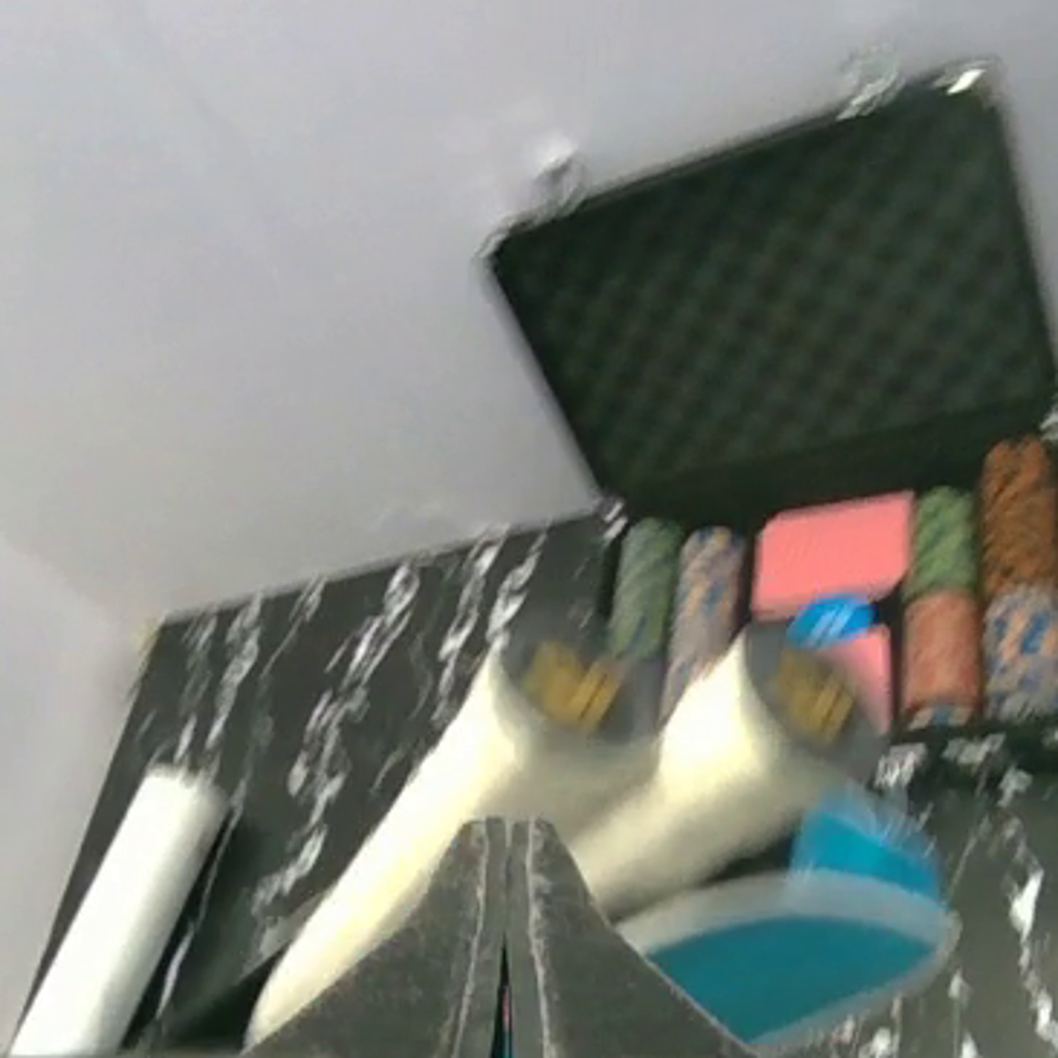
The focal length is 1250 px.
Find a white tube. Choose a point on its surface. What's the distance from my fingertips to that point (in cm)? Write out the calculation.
Where the fingertips would meet: at (508, 854), depth: about 14.9 cm
White tube: at (99, 975), depth: about 83.8 cm
Forward = object depth - fingertip depth = 83.8 - 14.9 = 68.9 cm
Right of the fingertips: about -28.2 cm
Down from the fingertips: about 17.4 cm
Straight-line distance = sqrt(forward^2 + right^2 + down^2) = sqrt(68.9^2 + (-28.2)^2 + 17.4^2) = 76.5 cm
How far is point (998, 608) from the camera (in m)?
0.663
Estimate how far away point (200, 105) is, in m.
0.730
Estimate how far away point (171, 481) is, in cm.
99.0
